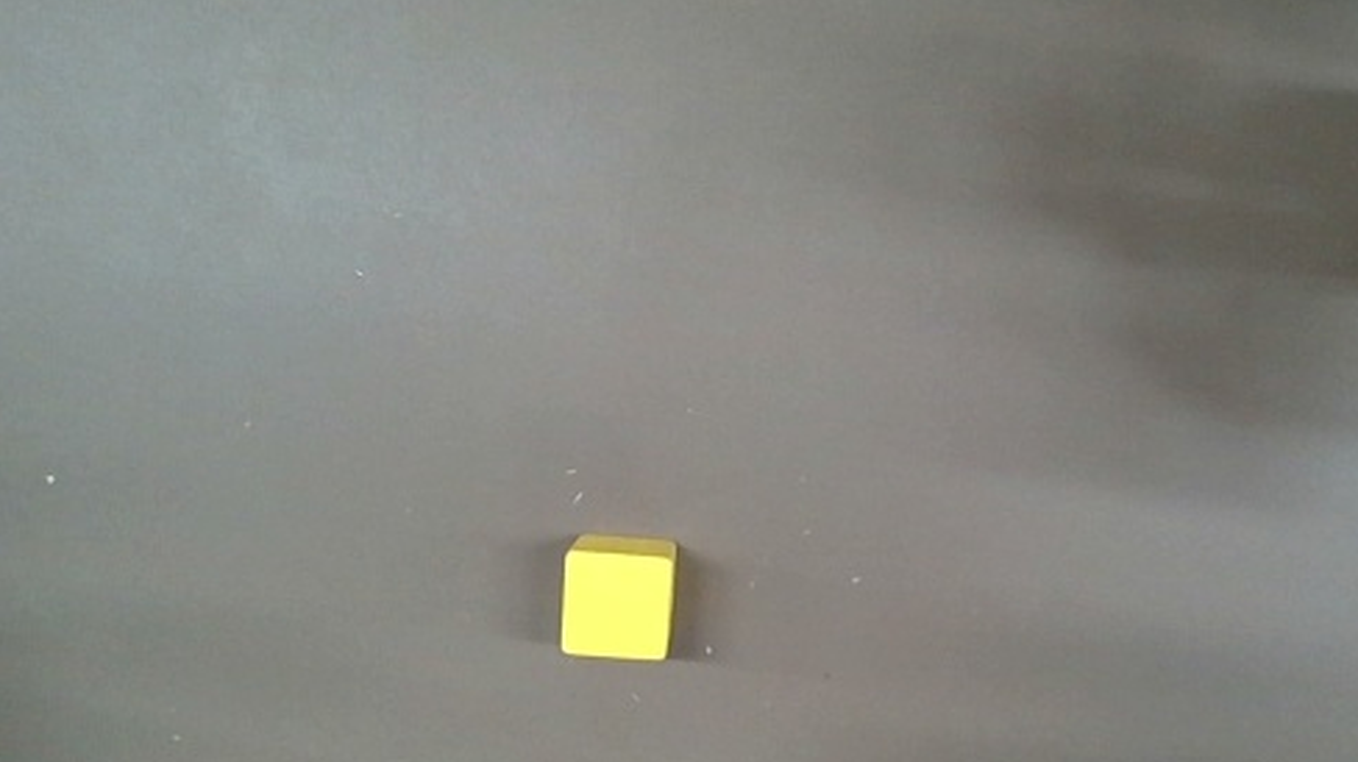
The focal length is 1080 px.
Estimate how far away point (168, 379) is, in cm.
53.4
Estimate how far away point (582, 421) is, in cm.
53.8
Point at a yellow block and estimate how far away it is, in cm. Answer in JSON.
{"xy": [616, 577], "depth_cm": 49.0}
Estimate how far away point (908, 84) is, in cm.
52.2
